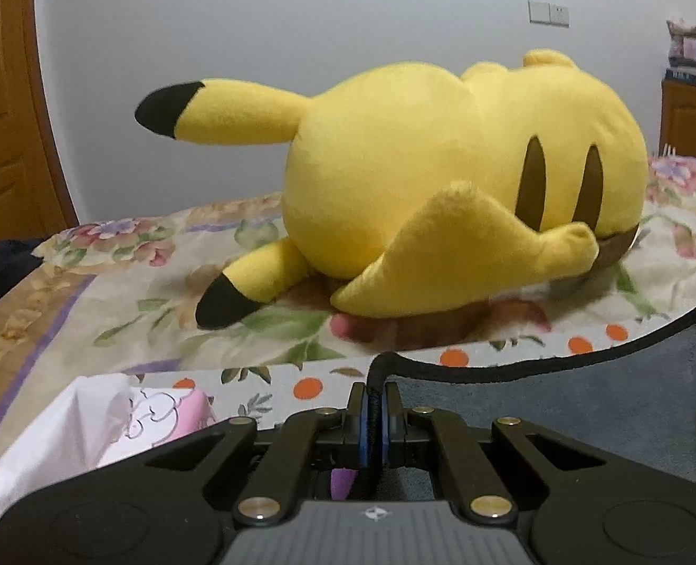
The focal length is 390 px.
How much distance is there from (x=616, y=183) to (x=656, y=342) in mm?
176

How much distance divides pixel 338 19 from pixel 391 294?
1233mm

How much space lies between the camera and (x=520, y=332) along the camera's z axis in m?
0.312

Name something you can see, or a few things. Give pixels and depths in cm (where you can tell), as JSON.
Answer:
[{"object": "large yellow plush toy", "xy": [454, 173]}, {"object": "orange-dotted sheet", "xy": [311, 387], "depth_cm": 27.0}, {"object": "dark blue-grey towel", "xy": [585, 411], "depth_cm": 17.9}]

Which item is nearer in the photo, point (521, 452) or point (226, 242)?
point (521, 452)

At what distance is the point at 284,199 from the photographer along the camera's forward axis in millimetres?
356

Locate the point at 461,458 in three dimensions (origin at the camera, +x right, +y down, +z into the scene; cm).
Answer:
(2.3, 3.6, 7.3)

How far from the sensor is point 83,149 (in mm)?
1297

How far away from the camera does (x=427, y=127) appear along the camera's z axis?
0.301m

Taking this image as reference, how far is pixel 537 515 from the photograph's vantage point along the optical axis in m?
0.051

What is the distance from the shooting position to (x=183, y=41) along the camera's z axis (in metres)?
1.129

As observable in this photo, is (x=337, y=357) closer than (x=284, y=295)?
Yes

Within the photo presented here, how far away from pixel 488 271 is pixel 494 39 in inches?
51.30

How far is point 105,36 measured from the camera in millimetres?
1070

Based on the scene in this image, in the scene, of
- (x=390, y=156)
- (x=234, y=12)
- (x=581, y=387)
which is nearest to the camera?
(x=581, y=387)

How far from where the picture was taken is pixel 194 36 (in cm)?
112.3

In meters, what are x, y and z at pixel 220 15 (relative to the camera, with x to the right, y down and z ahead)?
(-0.463, -0.937, 1.092)

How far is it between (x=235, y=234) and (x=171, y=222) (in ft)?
0.522
